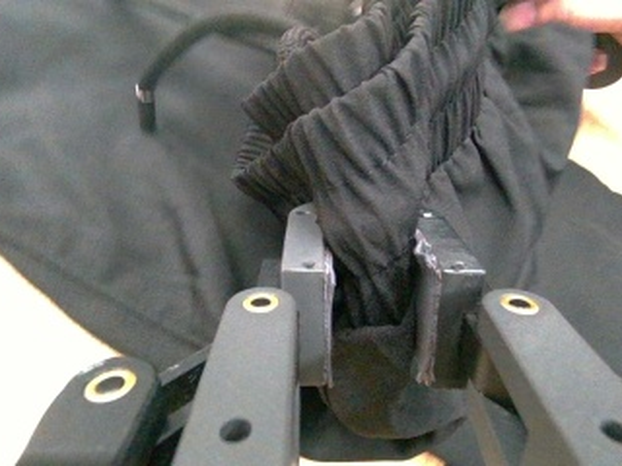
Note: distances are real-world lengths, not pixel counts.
Going straight from the spot at (x=119, y=49) to the spot at (x=241, y=70) covers 5 centimetres.
Going straight from the spot at (x=137, y=346) to the spot at (x=179, y=387) covers 7 centimetres.
Going straight from the spot at (x=331, y=136) to the spot at (x=181, y=327) covers 8 centimetres.
